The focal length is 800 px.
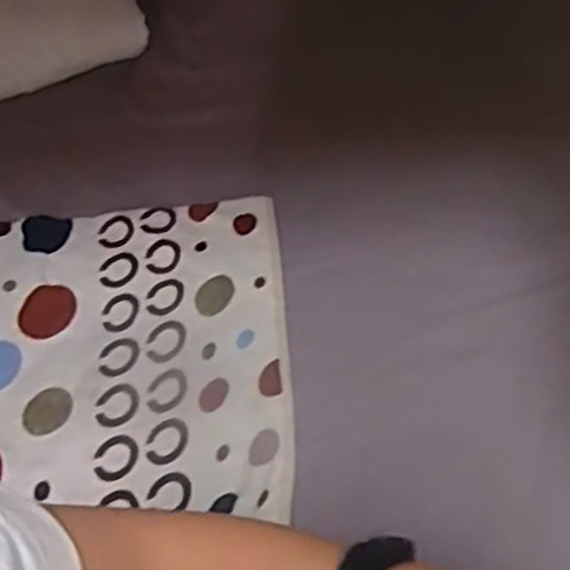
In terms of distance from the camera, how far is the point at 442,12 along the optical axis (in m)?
1.322

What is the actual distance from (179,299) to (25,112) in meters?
0.466

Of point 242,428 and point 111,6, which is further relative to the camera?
point 111,6

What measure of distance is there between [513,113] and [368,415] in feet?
1.704

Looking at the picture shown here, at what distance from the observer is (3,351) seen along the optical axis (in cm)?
109.7

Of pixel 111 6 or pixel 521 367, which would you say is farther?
pixel 111 6

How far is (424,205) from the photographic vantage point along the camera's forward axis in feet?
3.865

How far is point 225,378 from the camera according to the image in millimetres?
1041

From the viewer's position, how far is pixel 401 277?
3.663ft

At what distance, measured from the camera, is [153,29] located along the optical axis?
4.406 feet

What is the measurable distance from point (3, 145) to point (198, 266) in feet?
1.380

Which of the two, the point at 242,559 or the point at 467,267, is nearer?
the point at 242,559

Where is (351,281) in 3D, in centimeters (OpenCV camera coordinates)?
(9.4, -0.6, 112.5)

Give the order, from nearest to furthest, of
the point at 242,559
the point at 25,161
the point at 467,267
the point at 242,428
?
the point at 242,559, the point at 242,428, the point at 467,267, the point at 25,161

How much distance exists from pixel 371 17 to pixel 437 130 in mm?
259

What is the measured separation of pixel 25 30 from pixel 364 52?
0.575m

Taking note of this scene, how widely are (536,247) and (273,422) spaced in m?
0.432

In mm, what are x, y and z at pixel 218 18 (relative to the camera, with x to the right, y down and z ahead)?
(-115, -467, 1365)

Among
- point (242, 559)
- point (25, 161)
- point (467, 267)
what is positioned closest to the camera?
point (242, 559)

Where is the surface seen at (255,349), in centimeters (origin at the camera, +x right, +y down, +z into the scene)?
(-3.8, 8.3, 105.4)

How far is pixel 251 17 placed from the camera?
1377 mm

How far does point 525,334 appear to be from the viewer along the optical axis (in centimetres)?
105.3

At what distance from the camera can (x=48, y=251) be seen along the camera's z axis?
3.835ft
